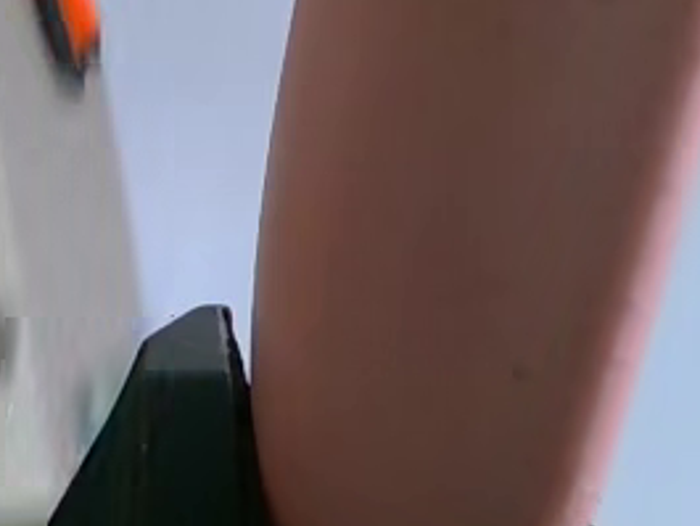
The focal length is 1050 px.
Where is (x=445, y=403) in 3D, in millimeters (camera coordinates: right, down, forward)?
(5, 7, 57)

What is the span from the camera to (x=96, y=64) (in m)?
0.61

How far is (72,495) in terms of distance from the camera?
2.64 inches

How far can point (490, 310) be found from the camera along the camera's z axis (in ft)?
0.18

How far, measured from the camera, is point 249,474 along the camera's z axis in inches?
2.68

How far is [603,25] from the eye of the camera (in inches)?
2.21

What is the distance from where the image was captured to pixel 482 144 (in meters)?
0.06

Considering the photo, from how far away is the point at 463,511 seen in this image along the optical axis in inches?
2.27

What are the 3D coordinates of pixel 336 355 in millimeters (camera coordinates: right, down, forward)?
(-1, 5, 61)

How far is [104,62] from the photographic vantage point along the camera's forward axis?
2.021ft

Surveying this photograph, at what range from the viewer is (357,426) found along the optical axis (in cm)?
6.0
